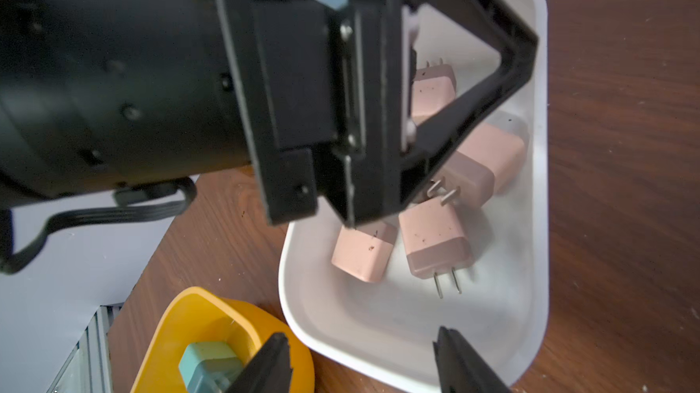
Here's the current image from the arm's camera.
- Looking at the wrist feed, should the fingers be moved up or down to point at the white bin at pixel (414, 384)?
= down
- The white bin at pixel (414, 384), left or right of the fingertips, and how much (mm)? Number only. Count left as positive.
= -28
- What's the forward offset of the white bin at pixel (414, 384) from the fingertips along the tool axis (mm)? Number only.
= 13
